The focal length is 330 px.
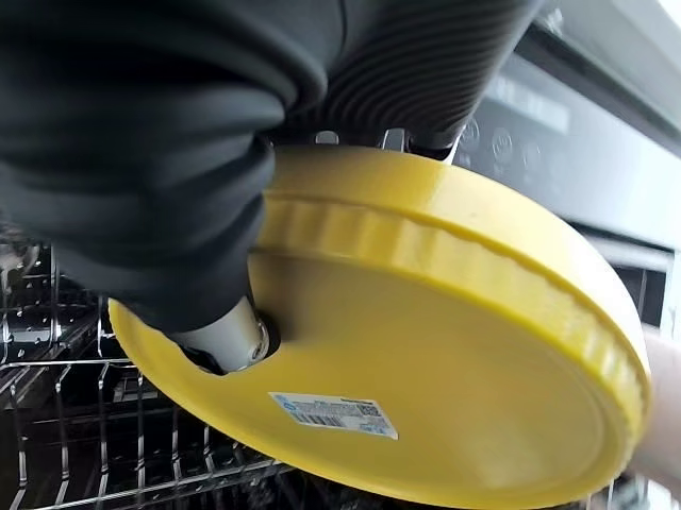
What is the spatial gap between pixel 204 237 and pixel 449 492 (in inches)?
8.57

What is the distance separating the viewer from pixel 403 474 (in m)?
0.20

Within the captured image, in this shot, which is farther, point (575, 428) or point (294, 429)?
point (294, 429)

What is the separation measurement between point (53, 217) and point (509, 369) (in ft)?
0.40

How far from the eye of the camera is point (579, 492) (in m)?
0.15

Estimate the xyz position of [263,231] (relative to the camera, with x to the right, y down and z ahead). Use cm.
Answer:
(-1.5, -1.0, 8.1)

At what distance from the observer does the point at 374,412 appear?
161 mm

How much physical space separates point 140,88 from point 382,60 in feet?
0.15

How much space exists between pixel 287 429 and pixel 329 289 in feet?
0.43

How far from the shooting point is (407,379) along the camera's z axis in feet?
0.44

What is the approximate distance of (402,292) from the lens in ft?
0.31

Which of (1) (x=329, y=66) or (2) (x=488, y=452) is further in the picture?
(2) (x=488, y=452)

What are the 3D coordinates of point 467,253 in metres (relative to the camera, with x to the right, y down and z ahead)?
(0.032, -0.004, 0.074)

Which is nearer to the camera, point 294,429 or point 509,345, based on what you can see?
point 509,345

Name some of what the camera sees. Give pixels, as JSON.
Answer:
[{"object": "small white label", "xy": [332, 412]}, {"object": "yellow plate", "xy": [426, 352]}]

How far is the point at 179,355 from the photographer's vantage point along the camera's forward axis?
6.28 inches

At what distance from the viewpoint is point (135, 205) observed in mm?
51

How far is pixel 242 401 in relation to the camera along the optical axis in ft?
0.60
